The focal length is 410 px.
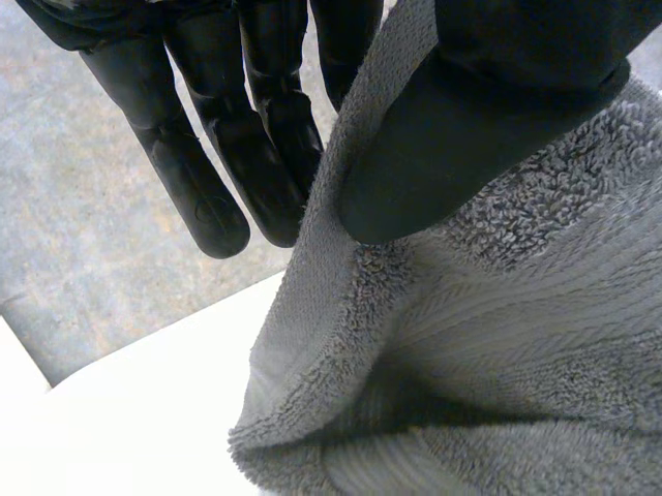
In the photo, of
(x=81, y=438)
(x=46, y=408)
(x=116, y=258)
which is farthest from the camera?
(x=116, y=258)

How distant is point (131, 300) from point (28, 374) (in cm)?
16.1

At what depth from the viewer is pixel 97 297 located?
23.63 inches

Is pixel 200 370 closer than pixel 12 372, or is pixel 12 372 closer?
pixel 200 370

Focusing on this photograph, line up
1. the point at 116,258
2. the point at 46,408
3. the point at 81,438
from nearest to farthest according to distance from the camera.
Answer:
the point at 81,438 → the point at 46,408 → the point at 116,258

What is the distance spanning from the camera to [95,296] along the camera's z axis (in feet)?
1.97

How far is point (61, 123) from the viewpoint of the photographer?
55.1cm

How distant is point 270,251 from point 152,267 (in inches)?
7.05

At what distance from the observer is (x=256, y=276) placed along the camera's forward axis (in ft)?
2.14

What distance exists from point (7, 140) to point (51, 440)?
394 mm

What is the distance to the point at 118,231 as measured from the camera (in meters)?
0.59

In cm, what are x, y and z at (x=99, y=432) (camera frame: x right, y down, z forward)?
(-22.9, 17.9, 39.8)

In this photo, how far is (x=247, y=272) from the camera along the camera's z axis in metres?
0.65

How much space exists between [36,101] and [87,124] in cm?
6.5

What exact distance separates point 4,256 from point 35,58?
27.3 cm

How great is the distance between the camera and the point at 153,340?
597 mm

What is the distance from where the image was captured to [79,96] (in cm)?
55.1

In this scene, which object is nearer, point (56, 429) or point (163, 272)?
point (56, 429)

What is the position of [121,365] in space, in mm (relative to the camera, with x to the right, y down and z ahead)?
(-287, 155, 550)

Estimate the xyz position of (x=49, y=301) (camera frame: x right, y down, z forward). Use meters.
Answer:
(-0.412, 0.073, 0.585)

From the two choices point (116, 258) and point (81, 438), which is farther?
point (116, 258)

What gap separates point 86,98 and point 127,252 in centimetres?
22.0

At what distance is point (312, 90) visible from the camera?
2.058 ft
